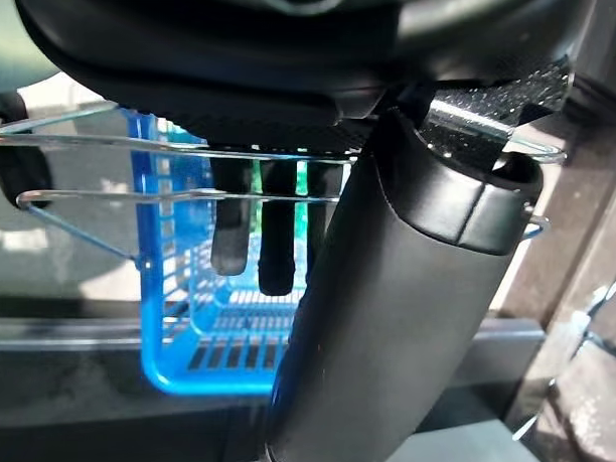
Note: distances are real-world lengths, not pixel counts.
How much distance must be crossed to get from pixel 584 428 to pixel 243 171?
1191mm

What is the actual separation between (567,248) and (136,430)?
102.2cm

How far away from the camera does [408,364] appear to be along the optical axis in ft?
0.25

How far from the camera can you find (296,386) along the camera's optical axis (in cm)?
8.6

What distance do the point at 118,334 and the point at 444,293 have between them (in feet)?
1.86

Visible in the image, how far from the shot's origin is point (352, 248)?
7.0 centimetres

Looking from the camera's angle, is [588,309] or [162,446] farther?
[588,309]

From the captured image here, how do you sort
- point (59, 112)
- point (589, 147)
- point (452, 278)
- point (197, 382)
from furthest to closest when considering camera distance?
point (589, 147), point (59, 112), point (197, 382), point (452, 278)

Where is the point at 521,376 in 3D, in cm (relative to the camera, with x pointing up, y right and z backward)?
(-38.9, 56.9, -86.5)

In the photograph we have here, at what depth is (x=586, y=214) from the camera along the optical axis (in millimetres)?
782

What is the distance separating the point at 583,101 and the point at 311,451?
34.40 inches

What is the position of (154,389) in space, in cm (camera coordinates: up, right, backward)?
(-26.1, -25.3, -54.3)

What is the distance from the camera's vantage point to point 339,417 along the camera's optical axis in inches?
3.25

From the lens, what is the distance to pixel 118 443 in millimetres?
556

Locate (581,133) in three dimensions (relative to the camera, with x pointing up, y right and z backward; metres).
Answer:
(0.247, 0.690, -0.809)

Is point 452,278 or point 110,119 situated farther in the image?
point 110,119

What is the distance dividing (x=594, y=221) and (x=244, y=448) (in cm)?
93.1

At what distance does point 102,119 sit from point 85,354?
0.37 meters

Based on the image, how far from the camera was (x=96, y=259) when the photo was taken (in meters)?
0.59

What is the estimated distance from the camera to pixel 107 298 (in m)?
0.61

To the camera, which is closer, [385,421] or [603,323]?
[385,421]

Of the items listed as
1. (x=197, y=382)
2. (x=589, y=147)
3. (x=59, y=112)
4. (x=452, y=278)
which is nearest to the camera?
(x=452, y=278)

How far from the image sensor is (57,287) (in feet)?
1.91
